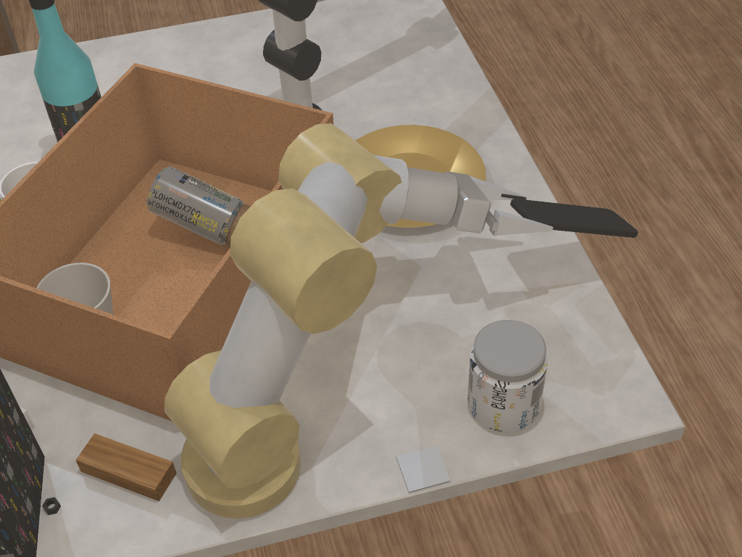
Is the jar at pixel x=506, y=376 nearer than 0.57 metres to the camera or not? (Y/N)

N

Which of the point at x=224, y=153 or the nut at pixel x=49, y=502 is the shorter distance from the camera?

nut at pixel x=49, y=502

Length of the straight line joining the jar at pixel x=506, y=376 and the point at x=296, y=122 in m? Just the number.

0.46

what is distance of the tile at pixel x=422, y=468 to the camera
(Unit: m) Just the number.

1.13

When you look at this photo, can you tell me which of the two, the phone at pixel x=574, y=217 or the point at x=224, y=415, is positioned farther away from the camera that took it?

phone at pixel x=574, y=217

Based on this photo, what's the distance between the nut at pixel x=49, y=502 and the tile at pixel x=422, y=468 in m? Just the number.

0.42

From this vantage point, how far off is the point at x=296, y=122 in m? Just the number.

1.33

